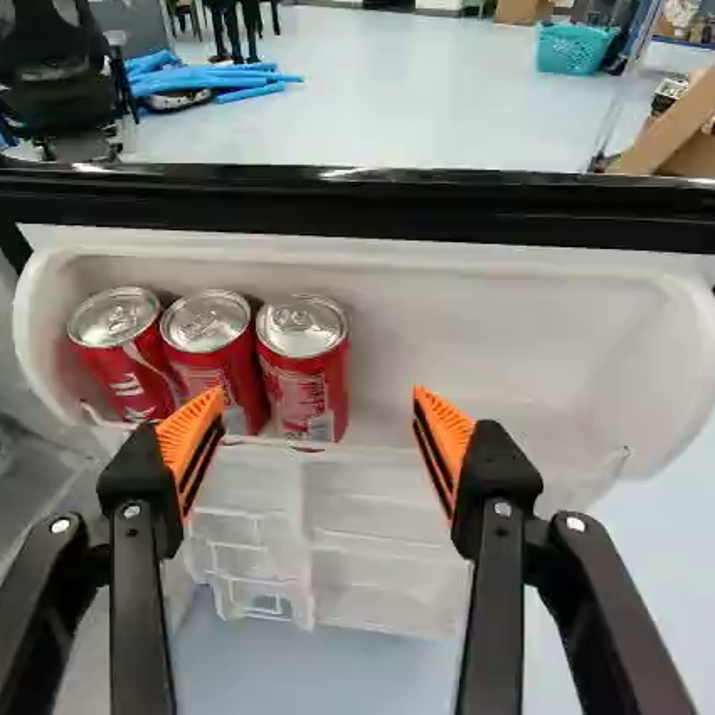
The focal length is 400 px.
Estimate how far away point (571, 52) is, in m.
3.12
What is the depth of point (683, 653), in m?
0.69
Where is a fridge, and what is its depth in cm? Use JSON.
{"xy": [561, 303], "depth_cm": 23.4}
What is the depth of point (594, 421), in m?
0.26
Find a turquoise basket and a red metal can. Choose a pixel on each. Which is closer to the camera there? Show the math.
Turquoise basket: at (569, 49), depth ≈ 311.6 cm
Red metal can: at (303, 328), depth ≈ 22.9 cm
Compare the depths: 22.9 < 311.6
Closer: red metal can
